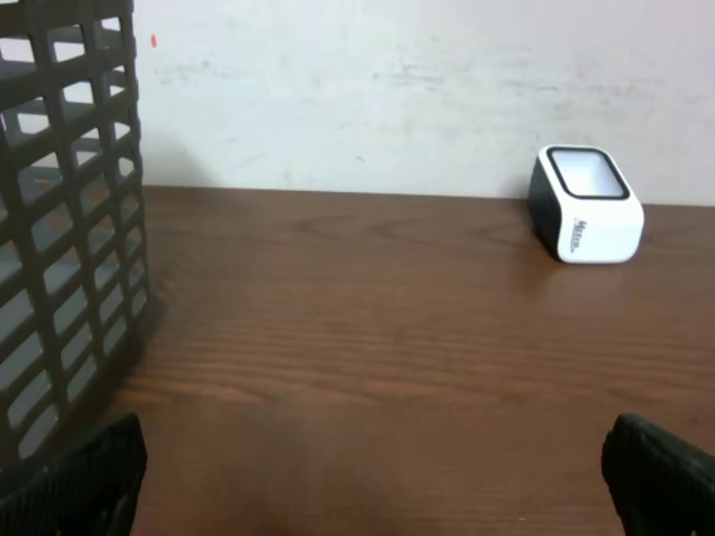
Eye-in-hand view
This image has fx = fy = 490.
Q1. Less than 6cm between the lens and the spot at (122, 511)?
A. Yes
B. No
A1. B

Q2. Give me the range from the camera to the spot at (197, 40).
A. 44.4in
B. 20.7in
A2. B

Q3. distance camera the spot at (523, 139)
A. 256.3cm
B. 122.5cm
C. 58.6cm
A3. C

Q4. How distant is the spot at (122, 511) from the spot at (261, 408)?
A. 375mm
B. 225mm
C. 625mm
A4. B

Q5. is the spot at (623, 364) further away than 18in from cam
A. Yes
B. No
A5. B

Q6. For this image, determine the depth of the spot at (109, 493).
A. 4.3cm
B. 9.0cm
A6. B

